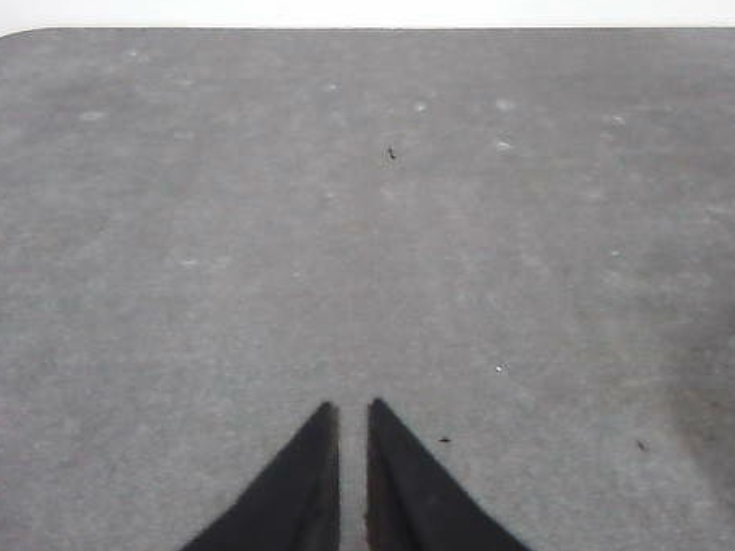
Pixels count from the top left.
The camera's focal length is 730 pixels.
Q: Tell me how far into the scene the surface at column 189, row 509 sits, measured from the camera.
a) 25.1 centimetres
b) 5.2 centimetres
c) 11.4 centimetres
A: a
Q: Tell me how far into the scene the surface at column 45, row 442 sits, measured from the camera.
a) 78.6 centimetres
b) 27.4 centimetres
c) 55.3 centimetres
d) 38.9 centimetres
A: b
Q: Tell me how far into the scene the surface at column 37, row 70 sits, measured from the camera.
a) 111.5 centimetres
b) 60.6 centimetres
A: b
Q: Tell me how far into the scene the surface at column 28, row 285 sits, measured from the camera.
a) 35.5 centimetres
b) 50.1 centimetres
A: a
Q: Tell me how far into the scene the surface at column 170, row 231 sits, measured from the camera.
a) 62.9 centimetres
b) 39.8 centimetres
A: b
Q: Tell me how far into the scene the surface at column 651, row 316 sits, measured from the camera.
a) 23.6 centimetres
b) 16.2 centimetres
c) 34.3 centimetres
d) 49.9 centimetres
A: c
